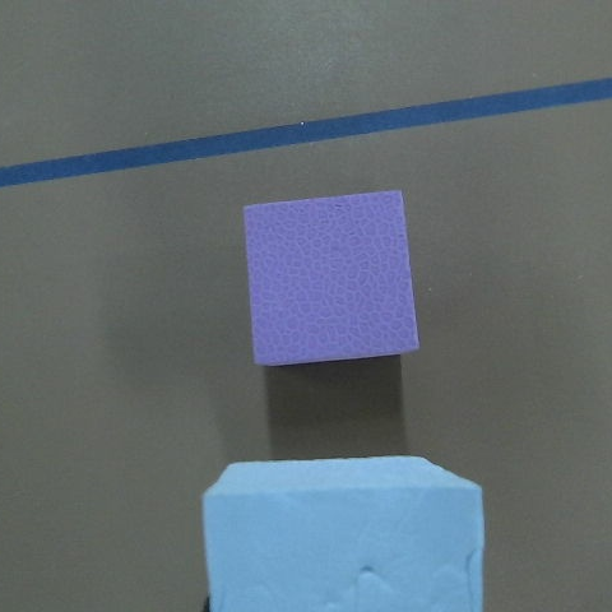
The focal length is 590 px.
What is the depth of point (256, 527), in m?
0.125
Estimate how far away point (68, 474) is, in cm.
28.1
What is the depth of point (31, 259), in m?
0.293
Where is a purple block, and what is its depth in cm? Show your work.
Pixel: (329, 258)
Opposite edges: (321, 198), (337, 359)
Span in the image = √((337 − 321)² + (359 − 198)²) = 162 px
Physical span ≈ 6.1 cm
Depth = focal length × physical span ÷ span in the image = 590 × 6.1 ÷ 162 = 22.2 cm
